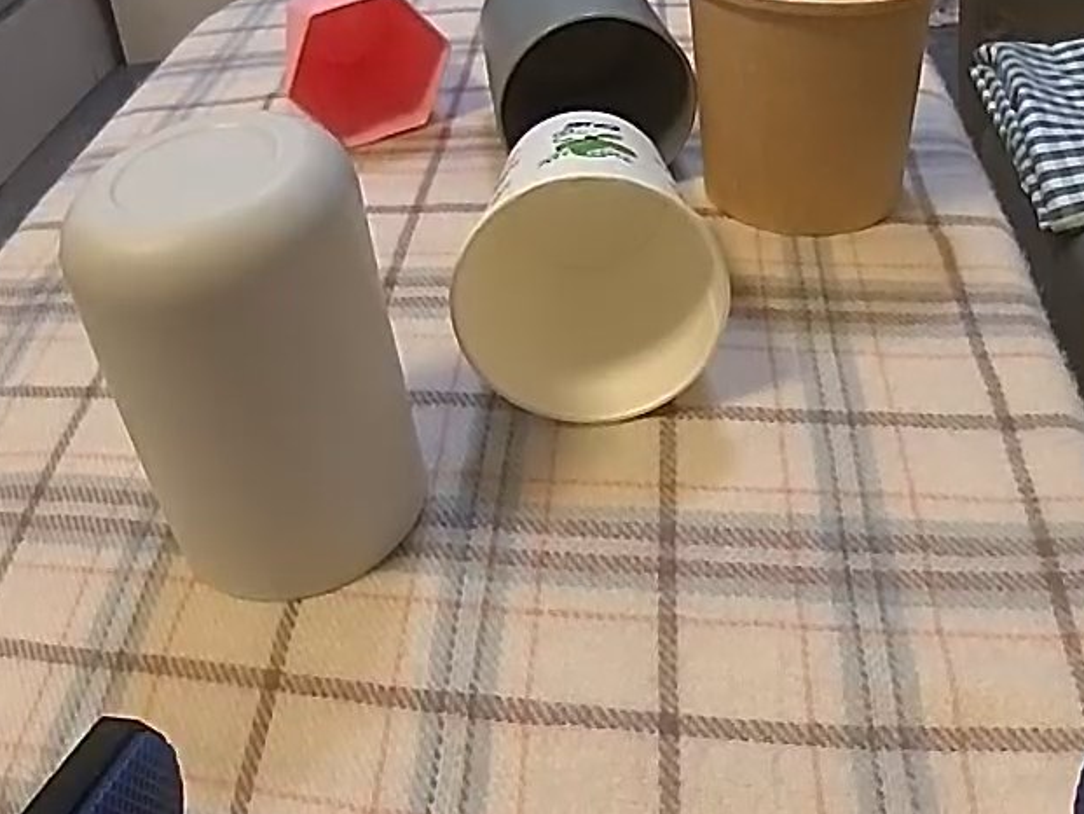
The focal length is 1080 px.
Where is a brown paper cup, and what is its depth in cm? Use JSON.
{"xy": [809, 74], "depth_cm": 32.0}
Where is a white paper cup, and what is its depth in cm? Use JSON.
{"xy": [590, 282], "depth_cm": 27.9}
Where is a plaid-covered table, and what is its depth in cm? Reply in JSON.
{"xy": [634, 647], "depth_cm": 24.1}
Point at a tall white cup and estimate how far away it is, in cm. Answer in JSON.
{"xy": [246, 358], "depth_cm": 21.2}
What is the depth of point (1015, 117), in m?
0.833
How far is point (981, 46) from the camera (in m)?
0.918
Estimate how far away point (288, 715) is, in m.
0.231
